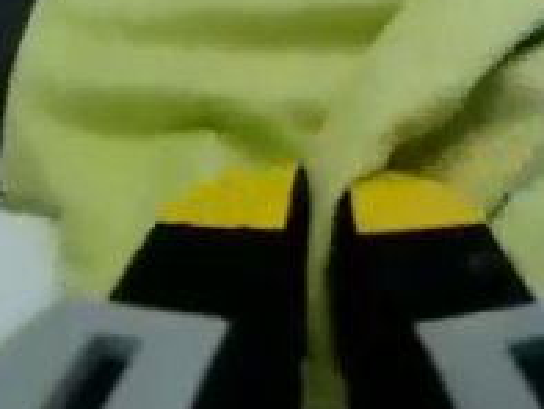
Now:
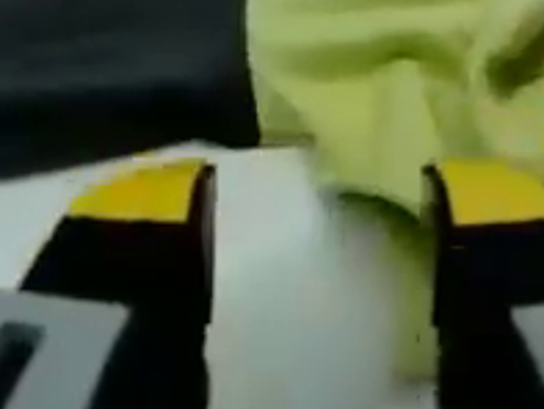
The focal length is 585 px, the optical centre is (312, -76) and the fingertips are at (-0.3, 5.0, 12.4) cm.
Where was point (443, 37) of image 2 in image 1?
[268, 110]
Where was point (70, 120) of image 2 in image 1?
out of view
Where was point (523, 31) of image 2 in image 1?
[406, 123]
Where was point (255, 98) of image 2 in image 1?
[1, 142]
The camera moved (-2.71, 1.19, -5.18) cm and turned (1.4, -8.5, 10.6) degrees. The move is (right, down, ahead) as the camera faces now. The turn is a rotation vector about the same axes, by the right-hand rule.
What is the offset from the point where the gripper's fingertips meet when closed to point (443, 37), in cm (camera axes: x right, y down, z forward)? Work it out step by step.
Same point in image 1: (268, 110)
Lens distortion: small
With the camera's turn undone = (268, 110) rotated by (-1.4, 8.5, -10.6) degrees = (391, 124)
Disparity in y = 124 - 37 = 87 px
Pixels from centre = 124 - (-76) = 200 px
Depth = (focal length × move down - pixels from centre × move ahead) / disparity = (585 × 1.19 - 200 × (-5.18)) / 87 = (696.15 - (-1036)) / 87 = 1732.15 / 87 = 19.9 cm
Right of the camera ≈ 4.6 cm
Down from the camera ≈ 4.0 cm
Offset = (right, down, depth) - fingertips = (4.6, 4.0, 19.9) - (-0.3, 5.0, 12.4) = (4.9, -1.0, 7.5) cm
Would the fingertips close on that exact spot? no
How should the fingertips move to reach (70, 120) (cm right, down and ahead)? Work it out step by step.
Same point in image 1: out of view, so can't triangulate
Depth by eye ≈ 16.6 cm
Right of the camera ≈ -7.7 cm
Down from the camera ≈ 6.2 cm
Offset = (right, down, depth) - fingertips = (-7.7, 6.2, 16.6) - (-0.3, 5.0, 12.4) = (-7.4, 1.2, 4.2) cm
Would the fingertips close on that exact spot? no
